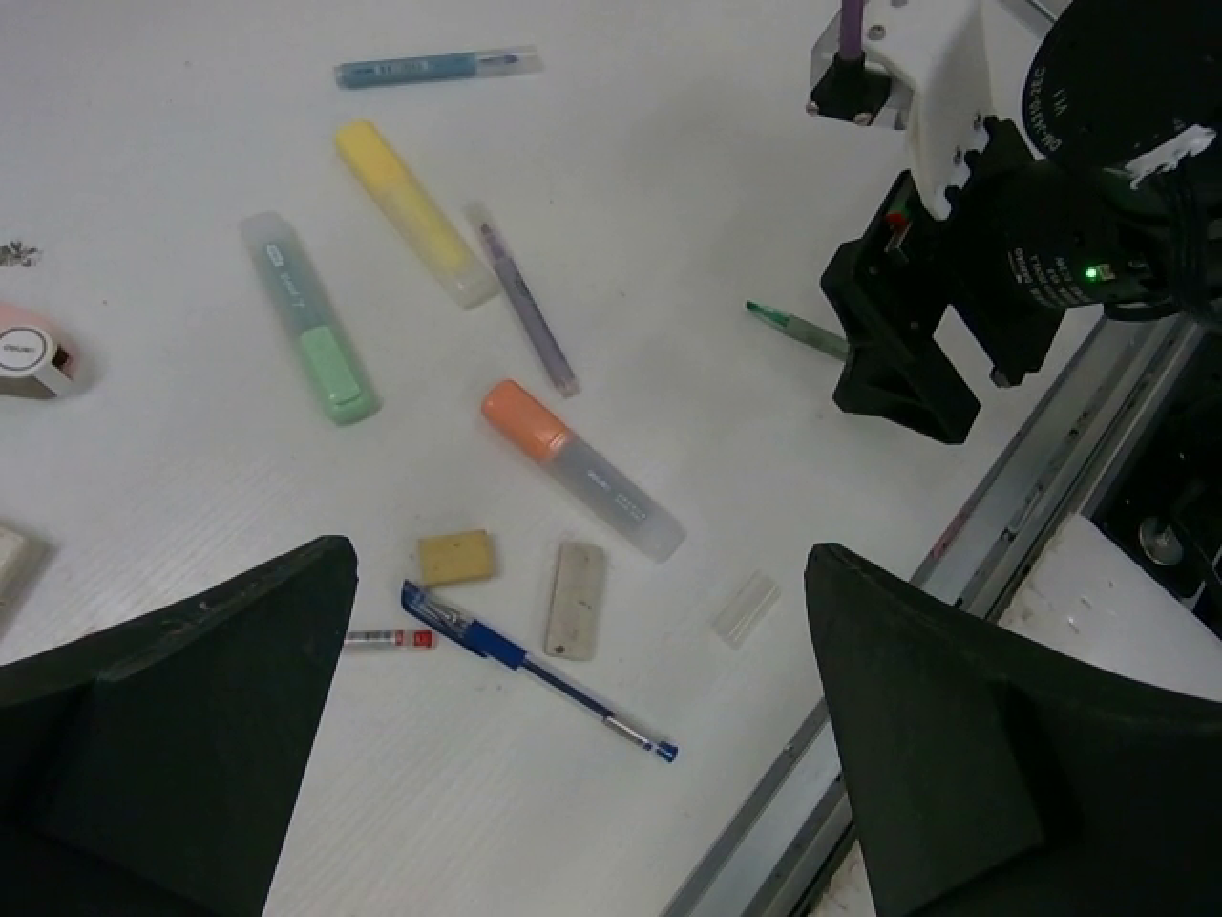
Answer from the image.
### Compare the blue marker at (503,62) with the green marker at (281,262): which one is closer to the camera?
The green marker.

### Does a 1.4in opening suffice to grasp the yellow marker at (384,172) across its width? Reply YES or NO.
YES.

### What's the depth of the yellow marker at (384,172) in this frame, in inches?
Roughly 15.4in.

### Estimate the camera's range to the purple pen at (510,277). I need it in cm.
Roughly 39.6cm.

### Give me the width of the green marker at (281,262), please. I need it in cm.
Roughly 2.4cm.

